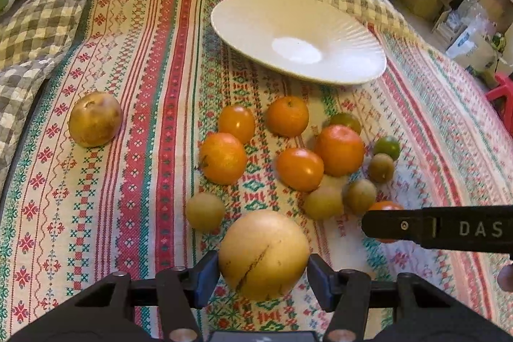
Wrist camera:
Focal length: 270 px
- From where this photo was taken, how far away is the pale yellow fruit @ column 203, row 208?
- Around 17.6cm
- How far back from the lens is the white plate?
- Around 31.4cm
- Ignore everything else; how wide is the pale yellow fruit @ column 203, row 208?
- Around 2.7cm
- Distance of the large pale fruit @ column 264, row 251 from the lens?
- Around 12.9cm
